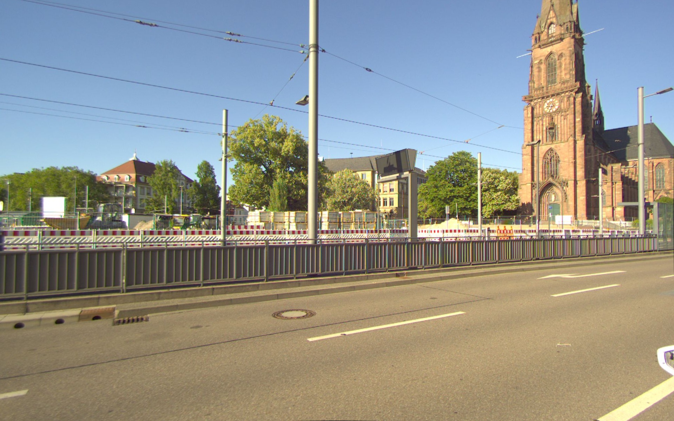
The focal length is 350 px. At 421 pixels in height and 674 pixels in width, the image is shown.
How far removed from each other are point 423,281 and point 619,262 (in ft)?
34.0

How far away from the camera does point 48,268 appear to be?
6.10 meters

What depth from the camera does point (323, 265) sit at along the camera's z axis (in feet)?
29.1

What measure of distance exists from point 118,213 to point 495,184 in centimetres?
7498

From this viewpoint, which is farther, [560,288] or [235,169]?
[235,169]

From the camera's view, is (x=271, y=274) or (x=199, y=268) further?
(x=271, y=274)

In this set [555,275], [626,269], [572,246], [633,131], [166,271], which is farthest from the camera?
[633,131]

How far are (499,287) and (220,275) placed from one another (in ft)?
21.8

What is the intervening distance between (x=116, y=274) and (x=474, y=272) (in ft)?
31.4

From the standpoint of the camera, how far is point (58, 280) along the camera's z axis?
20.2 feet

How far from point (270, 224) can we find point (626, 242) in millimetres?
22084

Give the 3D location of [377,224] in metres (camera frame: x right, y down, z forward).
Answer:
(3.04, 0.89, 27.34)

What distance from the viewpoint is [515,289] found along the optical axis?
8.22 meters

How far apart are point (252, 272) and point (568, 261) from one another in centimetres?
1257

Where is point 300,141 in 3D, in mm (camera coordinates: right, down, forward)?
(-7784, -13786, 69373)

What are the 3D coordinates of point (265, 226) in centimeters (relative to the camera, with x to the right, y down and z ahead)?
(-568, 101, 2664)

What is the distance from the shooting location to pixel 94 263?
254 inches

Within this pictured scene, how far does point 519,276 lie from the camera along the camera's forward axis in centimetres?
1029

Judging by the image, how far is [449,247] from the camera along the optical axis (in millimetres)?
11234

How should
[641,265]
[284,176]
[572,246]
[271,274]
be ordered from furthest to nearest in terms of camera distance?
[284,176], [572,246], [641,265], [271,274]

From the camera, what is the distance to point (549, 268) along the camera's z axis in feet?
39.6

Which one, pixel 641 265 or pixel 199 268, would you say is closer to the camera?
pixel 199 268

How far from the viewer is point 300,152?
66467 millimetres
